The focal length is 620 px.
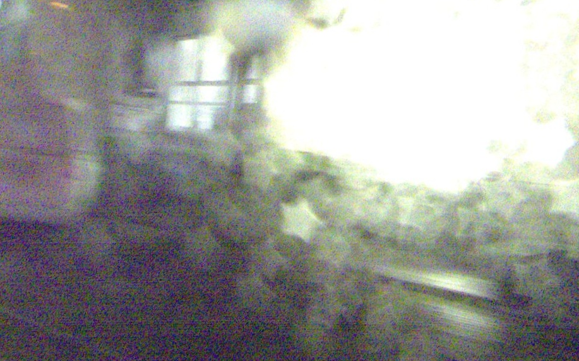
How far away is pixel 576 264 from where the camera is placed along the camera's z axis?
495 cm

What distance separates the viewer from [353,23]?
14856 mm

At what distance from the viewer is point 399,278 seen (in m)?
8.15

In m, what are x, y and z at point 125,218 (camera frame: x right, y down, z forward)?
(-2.66, 0.60, 9.95)

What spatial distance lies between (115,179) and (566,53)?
962 cm

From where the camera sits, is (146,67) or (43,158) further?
(146,67)

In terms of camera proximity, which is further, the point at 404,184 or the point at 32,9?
the point at 32,9

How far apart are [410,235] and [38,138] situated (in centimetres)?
646

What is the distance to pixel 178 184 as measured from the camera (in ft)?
43.9

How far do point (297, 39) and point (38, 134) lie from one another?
29.7 feet

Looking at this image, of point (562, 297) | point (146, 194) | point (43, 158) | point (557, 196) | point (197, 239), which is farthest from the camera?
point (146, 194)

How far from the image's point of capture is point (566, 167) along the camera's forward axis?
12.2 meters

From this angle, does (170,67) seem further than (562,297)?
Yes

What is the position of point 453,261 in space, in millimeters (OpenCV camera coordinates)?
(2610, 1241, 10275)

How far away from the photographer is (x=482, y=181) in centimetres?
1175

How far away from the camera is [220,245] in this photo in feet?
19.2

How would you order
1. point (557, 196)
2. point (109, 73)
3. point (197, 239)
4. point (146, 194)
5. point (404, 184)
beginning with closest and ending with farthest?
point (197, 239) < point (404, 184) < point (557, 196) < point (146, 194) < point (109, 73)

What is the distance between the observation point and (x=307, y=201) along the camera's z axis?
38.4 ft

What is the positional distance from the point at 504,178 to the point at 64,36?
13800mm

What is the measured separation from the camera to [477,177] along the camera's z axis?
11.8 metres

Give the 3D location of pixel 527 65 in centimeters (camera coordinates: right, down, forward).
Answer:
(419, -197, 1125)

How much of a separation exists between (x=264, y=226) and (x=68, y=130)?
8.67 ft

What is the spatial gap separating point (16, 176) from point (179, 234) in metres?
2.09
